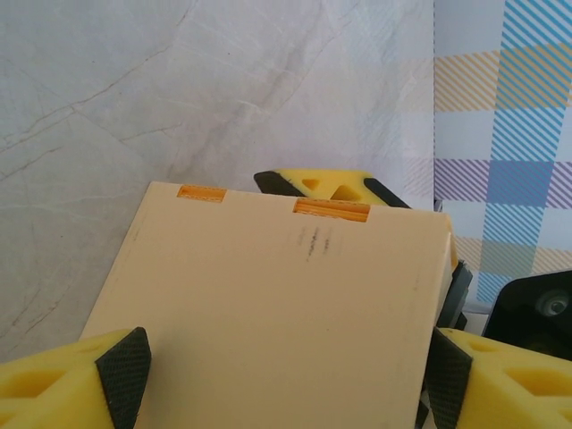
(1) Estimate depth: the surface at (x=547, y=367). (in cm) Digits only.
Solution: 6.9
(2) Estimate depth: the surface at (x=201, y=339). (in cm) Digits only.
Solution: 10.2
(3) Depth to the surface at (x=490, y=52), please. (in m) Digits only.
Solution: 0.501
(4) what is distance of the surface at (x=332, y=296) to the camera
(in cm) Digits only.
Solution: 9.4
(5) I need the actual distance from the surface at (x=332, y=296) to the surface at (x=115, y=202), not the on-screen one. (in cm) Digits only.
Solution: 7.8
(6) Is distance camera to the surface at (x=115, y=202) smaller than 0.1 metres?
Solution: No
